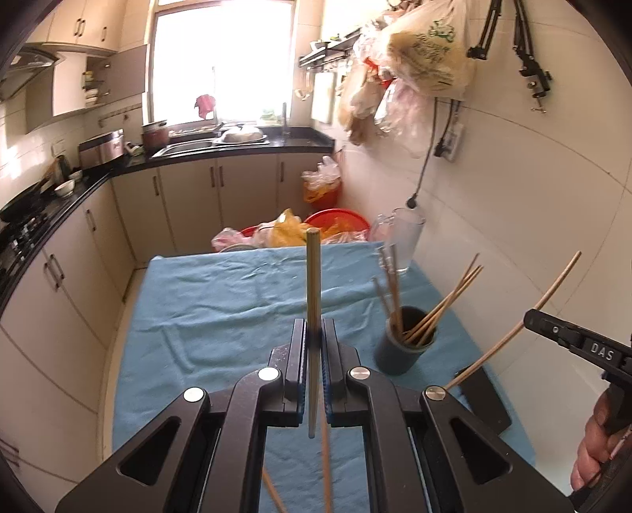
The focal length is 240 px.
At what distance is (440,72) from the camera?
0.380m

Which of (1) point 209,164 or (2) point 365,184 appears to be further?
(1) point 209,164

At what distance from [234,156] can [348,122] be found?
27.20 inches

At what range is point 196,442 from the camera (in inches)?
1.83

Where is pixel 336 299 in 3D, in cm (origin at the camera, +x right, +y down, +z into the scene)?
(4.7, 7.7, 50.2)

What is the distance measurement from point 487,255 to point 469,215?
0.119m

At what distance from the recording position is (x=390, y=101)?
0.573 meters

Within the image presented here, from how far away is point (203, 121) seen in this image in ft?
5.041

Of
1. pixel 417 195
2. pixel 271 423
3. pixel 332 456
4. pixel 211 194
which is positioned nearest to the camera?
pixel 271 423

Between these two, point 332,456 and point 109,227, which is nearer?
point 332,456

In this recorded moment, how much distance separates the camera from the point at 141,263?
4.861 feet

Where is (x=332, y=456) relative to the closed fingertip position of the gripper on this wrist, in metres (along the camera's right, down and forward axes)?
(0.026, 0.235, 0.128)

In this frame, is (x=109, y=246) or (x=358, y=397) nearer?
(x=358, y=397)

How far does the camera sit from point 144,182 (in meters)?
1.152

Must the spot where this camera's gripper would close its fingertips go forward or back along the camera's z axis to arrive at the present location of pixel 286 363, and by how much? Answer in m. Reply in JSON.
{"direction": "back", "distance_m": 0.044}

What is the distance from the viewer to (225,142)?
1325mm

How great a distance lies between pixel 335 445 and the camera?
27.2cm

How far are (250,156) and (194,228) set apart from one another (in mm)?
602

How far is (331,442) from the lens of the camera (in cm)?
27.6

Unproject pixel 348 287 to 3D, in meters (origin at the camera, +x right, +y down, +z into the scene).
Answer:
(0.077, 0.055, 0.533)

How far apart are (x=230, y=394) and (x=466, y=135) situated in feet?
2.340

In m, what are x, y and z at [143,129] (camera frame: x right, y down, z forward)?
(-1.201, -0.941, 1.198)

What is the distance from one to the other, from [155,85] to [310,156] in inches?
56.88

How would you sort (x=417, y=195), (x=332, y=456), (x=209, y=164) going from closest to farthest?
(x=332, y=456) < (x=417, y=195) < (x=209, y=164)

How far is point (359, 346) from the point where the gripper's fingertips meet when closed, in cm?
32.1

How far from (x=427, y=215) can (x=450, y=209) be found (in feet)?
0.347

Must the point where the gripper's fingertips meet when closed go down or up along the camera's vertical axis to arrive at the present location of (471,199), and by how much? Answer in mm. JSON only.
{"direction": "up", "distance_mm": 201}
